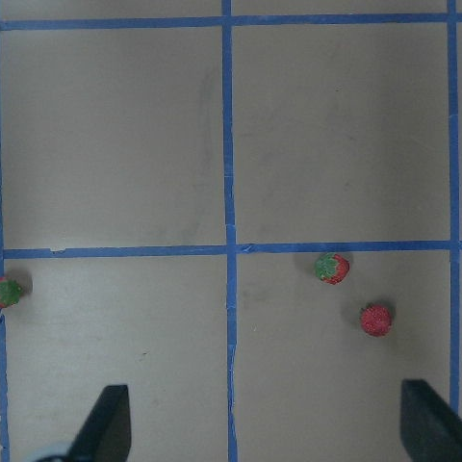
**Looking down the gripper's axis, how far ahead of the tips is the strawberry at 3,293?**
Close to 27.2 centimeters.

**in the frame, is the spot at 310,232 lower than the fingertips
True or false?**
False.

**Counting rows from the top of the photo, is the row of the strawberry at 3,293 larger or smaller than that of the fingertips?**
The row number is smaller for the strawberry at 3,293.

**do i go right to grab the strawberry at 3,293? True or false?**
False

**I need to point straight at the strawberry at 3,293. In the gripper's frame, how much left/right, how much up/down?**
It's 23.5 centimeters to the left and 3.0 centimeters down.

